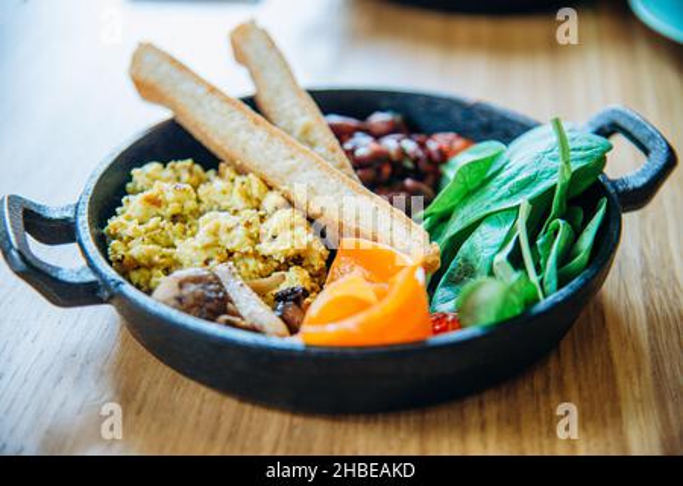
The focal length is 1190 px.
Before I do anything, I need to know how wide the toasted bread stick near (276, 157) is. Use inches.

0.7in

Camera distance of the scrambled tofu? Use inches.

I'd estimate 16.3in.

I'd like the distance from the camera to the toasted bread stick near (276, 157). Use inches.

17.6in from the camera.

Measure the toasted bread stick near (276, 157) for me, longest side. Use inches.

It measures roughly 5.4in.

